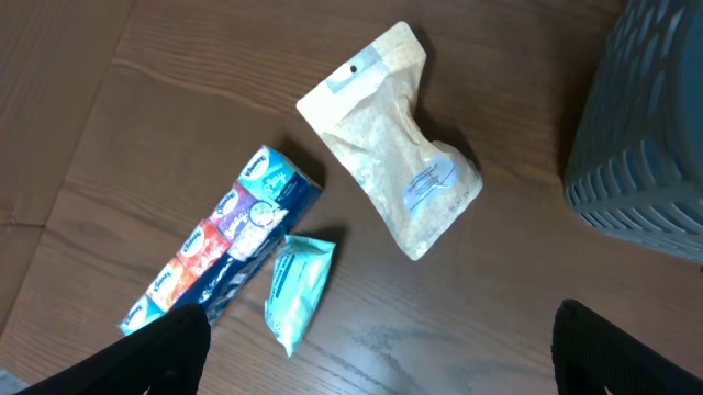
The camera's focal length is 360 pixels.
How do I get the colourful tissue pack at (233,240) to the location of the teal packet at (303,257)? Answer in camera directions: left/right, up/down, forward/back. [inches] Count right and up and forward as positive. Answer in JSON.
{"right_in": 3.0, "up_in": -0.6, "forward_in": -0.3}
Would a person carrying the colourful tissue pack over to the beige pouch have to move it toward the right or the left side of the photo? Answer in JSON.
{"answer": "right"}
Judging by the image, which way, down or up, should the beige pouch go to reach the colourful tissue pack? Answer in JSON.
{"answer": "down"}
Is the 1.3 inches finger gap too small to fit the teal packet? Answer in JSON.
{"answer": true}
